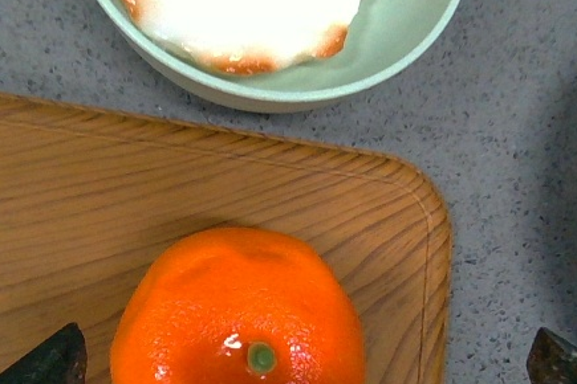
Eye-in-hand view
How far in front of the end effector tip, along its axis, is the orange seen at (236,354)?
~0.025 meters
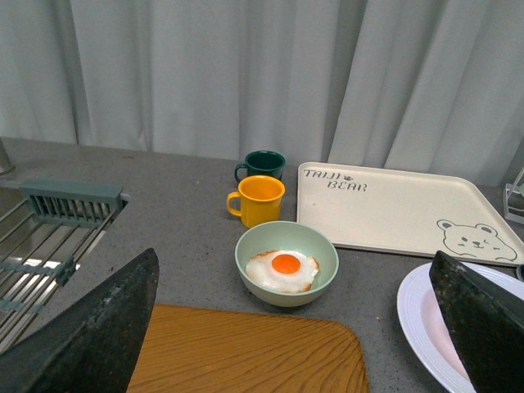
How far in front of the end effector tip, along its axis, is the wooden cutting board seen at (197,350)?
~0.149 meters
